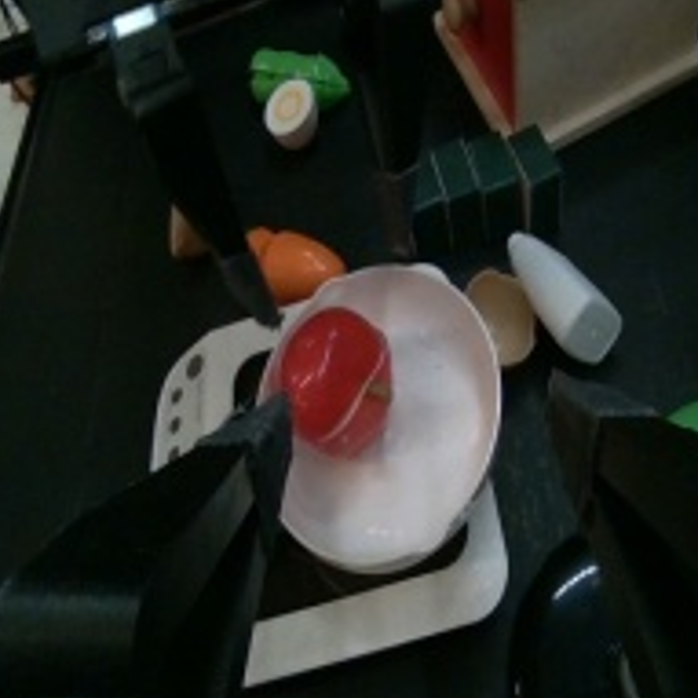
**Question:** Let me know the depth of pixel (144, 243). [inches] Round it.
**Answer:** Around 17 inches.

**Question:** How far would I have to move to get from pixel (549, 626) to pixel (144, 243) in a straight line? [inches] Round it.
**Answer:** 13 inches or so.

**Question:** Straight-line distance, pixel (243, 56) to pixel (235, 144)? [inches] Round it.
**Answer:** That's roughly 4 inches.

**Question:** Quick one: depth of pixel (535, 20)? [inches] Round it.
**Answer:** 13 inches or so.

**Question:** What's the depth of pixel (495, 677) in this frame? [inches] Round it.
**Answer:** 10 inches or so.

**Question:** From where this photo was taken, how far away is pixel (593, 210)? [inches] Round it.
**Answer:** 14 inches from the camera.

**Question:** Please tell me the depth of pixel (235, 144) as seen from the camera. [inches] Round it.
**Answer:** It's 18 inches away.

**Question:** I'd like the distance from the camera to pixel (549, 626). [inches] Round it.
**Answer:** Around 10 inches.

